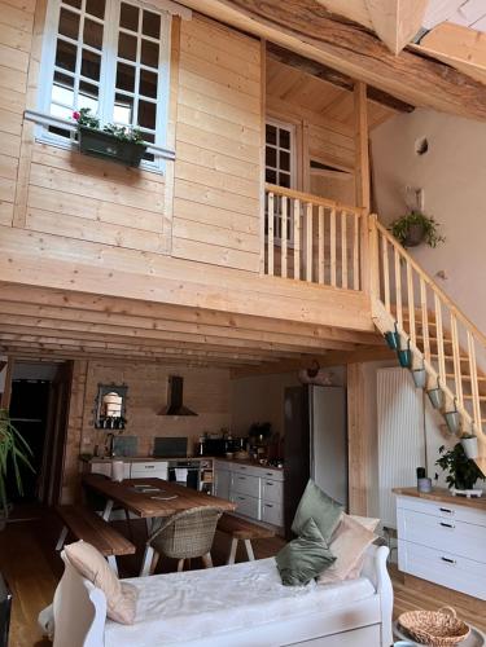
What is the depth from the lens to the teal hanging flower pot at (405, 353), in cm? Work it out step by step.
Edge pixels: (403, 342), (408, 369)
True span across the line of sight ≈ 24.1 cm
Span in pixels = √((408 - 403)² + (369 - 342)²) = 27 px
Focal length ≈ 480 px
Distance from the camera = focal length · true span / span in pixels = 480 · 24.1 / 27 = 428.4 cm
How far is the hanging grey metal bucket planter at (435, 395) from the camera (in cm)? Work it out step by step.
Edge pixels: (430, 383), (440, 410)
True span across the line of sight ≈ 23.5 cm
Span in pixels = √((440 - 430)² + (410 - 383)²) = 29 px
Distance from the camera = focal length · true span / span in pixels = 480 · 23.5 / 29 = 389.0 cm
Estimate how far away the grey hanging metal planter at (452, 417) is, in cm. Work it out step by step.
Edge pixels: (448, 403), (456, 434)
True span across the line of sight ≈ 25.7 cm
Span in pixels = √((456 - 448)² + (434 - 403)²) = 32 px
Distance from the camera = focal length · true span / span in pixels = 480 · 25.7 / 32 = 385.5 cm
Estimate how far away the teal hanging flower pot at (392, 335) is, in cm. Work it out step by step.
Edge pixels: (394, 322), (399, 348)
True span across the line of sight ≈ 23.9 cm
Span in pixels = √((399 - 394)² + (348 - 322)²) = 26 px
Distance from the camera = focal length · true span / span in pixels = 480 · 23.9 / 26 = 441.2 cm
